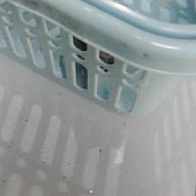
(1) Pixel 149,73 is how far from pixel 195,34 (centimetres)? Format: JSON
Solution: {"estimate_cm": 7.0}
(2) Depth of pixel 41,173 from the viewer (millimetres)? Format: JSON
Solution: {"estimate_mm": 348}
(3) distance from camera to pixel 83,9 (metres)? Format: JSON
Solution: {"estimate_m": 0.185}
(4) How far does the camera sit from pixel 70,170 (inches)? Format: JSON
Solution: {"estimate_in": 13.8}
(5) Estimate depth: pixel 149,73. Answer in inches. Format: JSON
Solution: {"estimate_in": 10.0}
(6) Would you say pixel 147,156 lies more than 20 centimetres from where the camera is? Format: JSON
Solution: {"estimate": true}
